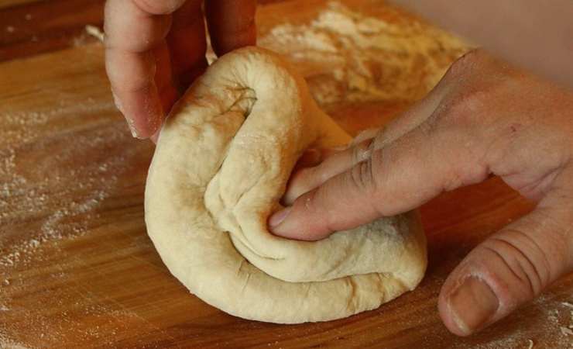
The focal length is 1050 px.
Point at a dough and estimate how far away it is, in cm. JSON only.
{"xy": [247, 187], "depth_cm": 43.4}
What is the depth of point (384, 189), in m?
0.390
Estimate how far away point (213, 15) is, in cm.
46.4
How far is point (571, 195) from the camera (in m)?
0.367
